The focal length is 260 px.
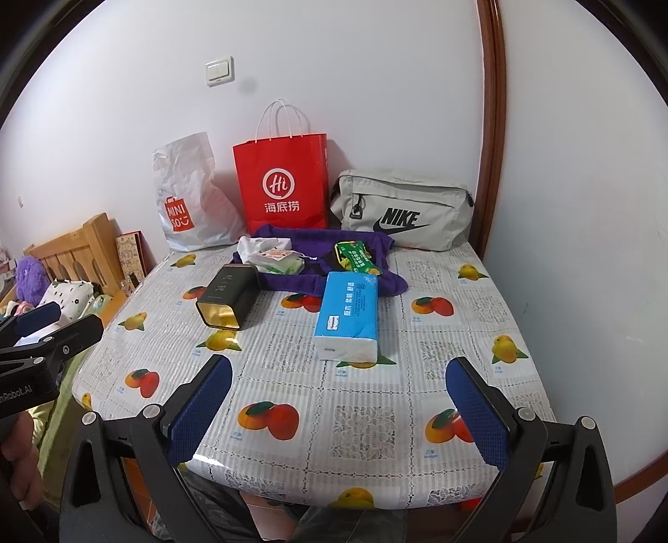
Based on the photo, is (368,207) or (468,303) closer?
(468,303)

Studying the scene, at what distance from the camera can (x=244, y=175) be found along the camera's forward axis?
60.4 cm

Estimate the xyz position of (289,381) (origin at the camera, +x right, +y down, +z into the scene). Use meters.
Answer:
(-0.072, 0.140, 0.346)

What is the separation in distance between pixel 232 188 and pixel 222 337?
1.744ft

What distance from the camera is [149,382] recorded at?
12.74 inches

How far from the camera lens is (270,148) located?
0.56 meters

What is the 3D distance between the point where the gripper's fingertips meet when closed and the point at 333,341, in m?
0.23

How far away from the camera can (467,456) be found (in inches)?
9.41

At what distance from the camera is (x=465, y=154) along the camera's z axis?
2.151 feet

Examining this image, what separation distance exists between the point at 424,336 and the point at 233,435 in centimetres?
33.3

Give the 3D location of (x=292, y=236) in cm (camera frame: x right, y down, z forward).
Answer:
(-12.6, -12.6, 66.7)

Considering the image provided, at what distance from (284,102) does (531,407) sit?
885 millimetres

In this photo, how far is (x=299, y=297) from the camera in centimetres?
49.9

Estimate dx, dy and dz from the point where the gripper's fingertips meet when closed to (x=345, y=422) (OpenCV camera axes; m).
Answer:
(0.006, 0.141, 0.166)

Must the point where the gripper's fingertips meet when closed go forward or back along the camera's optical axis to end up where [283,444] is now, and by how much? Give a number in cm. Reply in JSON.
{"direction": "forward", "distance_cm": 14.0}

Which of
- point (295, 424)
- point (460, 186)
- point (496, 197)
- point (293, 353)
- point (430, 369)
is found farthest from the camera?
point (496, 197)

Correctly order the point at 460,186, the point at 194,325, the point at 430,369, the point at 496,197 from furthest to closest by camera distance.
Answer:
the point at 496,197 > the point at 460,186 > the point at 194,325 > the point at 430,369

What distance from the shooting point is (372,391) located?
33.2 cm

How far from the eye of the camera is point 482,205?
0.71 m

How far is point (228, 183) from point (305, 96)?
364 millimetres

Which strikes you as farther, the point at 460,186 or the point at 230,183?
the point at 230,183

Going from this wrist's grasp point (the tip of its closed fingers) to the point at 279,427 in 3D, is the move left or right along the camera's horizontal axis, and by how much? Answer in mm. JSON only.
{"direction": "left", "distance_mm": 79}

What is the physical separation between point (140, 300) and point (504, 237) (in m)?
1.02

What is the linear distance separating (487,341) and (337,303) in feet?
0.89

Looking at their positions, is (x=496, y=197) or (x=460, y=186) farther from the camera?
(x=496, y=197)

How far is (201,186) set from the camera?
0.55 meters

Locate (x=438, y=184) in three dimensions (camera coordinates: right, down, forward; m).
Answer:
(0.249, -0.251, 0.578)
